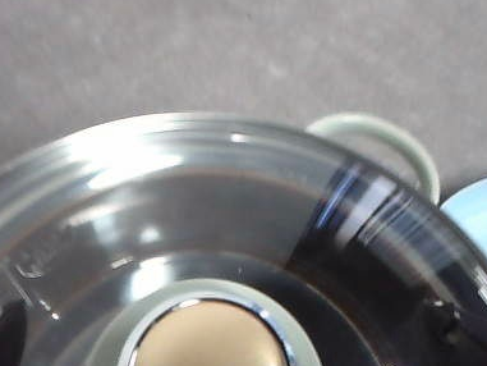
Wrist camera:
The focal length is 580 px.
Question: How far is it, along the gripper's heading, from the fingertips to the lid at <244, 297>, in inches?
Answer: 1.1 inches.

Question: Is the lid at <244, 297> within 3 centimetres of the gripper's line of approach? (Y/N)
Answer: Y.

